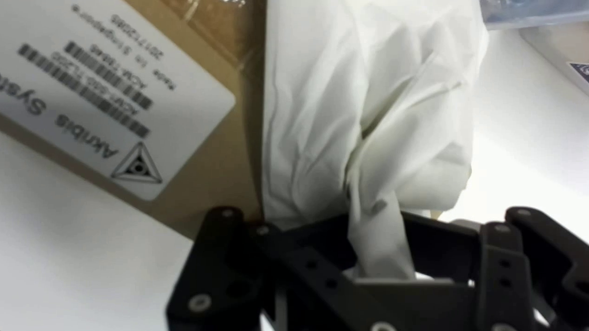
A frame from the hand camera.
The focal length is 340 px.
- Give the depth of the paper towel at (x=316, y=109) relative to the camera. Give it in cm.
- It's roughly 12.4 centimetres from the lens.
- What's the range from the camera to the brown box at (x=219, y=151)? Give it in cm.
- Roughly 12.6 centimetres from the viewpoint.
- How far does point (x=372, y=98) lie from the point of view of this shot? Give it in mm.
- It's 128 millimetres away.
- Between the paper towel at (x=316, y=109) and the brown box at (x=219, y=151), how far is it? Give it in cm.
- About 3.9 centimetres.
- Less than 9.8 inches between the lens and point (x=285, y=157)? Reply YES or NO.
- YES
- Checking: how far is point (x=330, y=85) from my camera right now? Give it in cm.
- Roughly 12.3 centimetres from the viewpoint.
